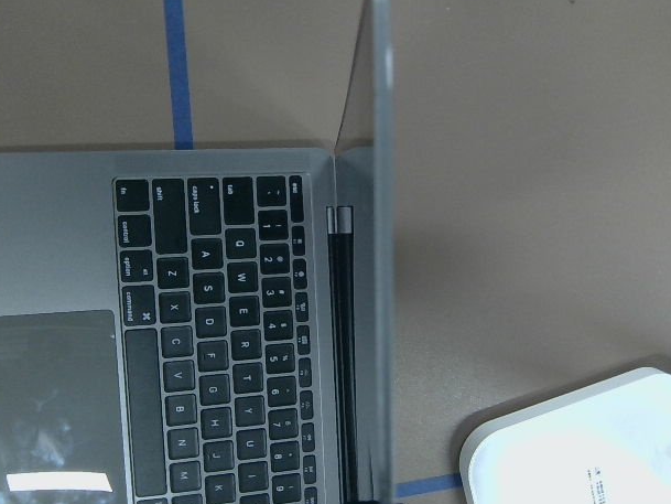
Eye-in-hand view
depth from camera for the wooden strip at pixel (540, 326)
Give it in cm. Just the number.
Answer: Not found.
Give me the direct distance from the spot at (584, 52) to the spot at (260, 106). Give it in cm. Just the number.
Answer: 21.4
Could you estimate how far the laptop at pixel (229, 321) is from the camera? Give it in cm. Just the number.
Answer: 29.7
